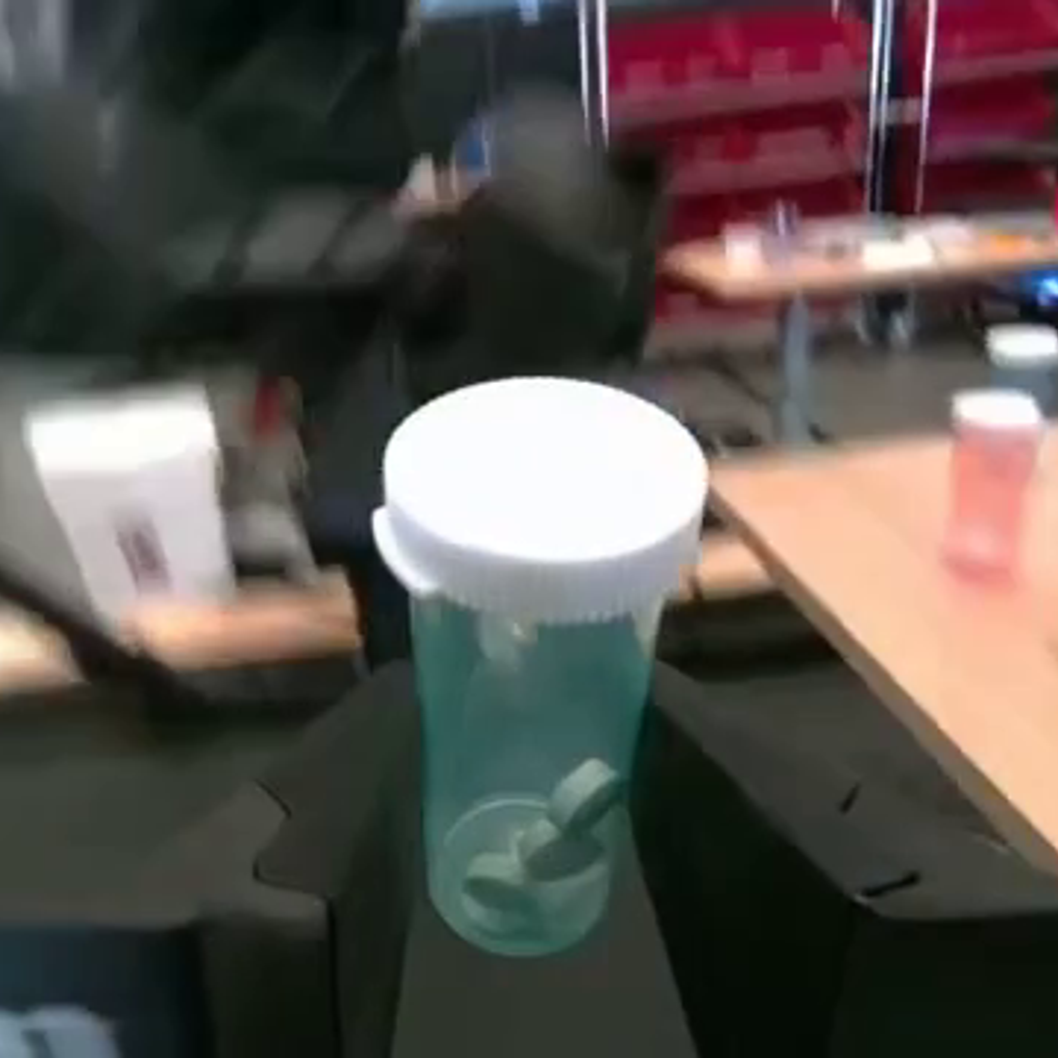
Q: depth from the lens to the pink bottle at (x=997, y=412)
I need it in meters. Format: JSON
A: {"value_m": 0.333}
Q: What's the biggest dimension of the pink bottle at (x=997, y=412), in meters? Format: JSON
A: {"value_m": 0.067}
